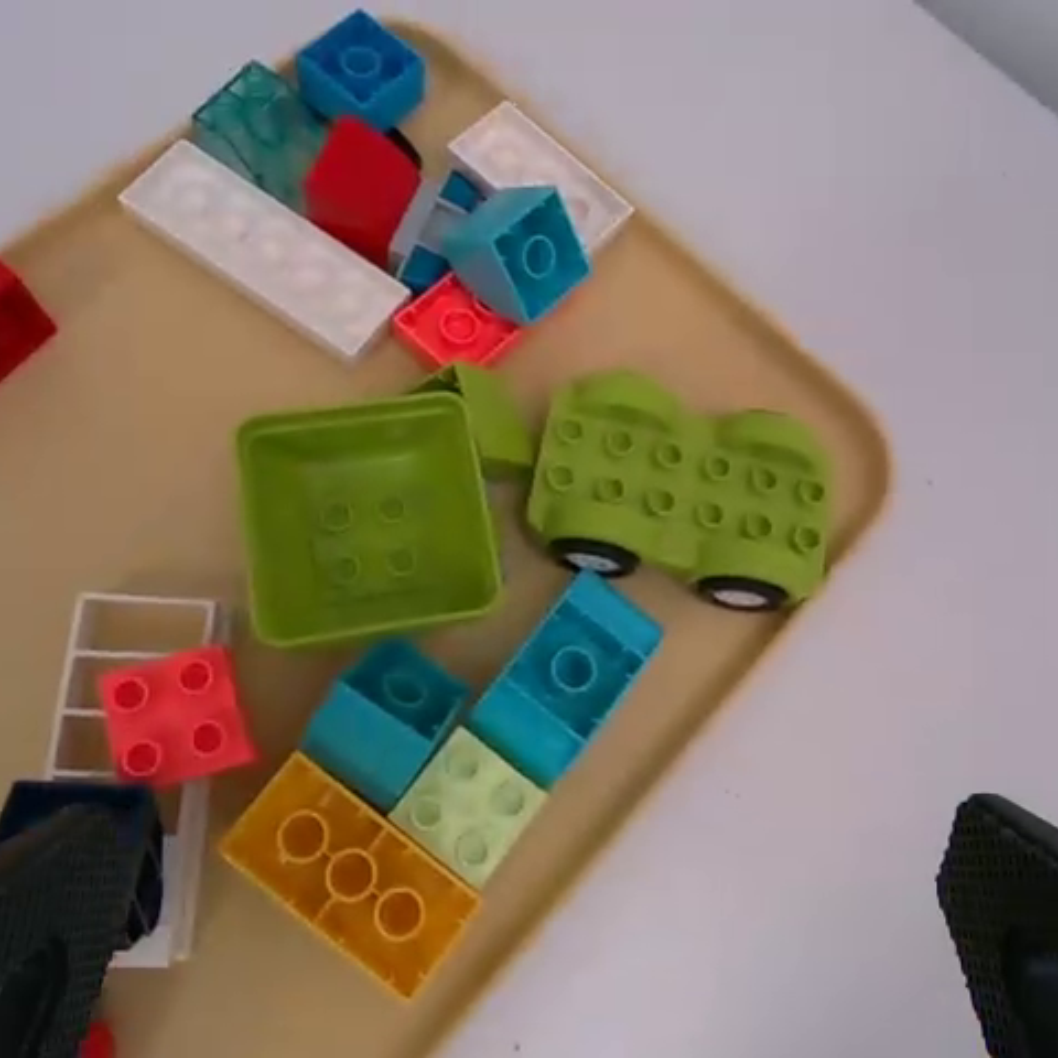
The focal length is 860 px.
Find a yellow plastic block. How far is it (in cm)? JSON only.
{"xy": [305, 843], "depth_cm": 22.7}
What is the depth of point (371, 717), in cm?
23.2
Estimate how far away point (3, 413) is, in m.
0.271
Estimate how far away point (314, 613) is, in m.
0.237
